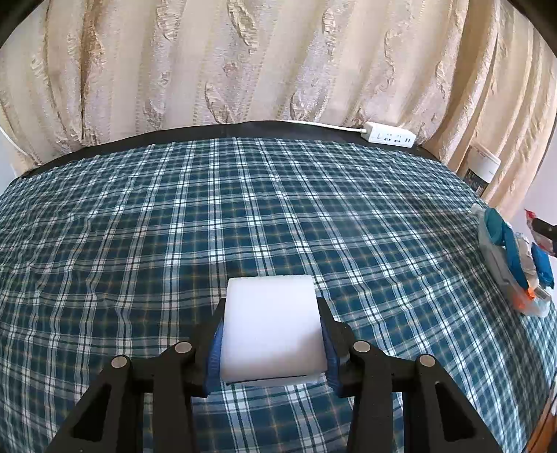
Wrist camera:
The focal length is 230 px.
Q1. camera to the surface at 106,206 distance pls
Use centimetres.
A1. 21.4 cm

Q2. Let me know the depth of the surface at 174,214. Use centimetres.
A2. 21.7 cm

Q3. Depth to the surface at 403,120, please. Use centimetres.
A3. 49.4 cm

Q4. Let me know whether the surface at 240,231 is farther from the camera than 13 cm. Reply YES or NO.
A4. YES

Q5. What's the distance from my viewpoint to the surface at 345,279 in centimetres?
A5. 18.4 cm

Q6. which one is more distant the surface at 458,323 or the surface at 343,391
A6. the surface at 458,323

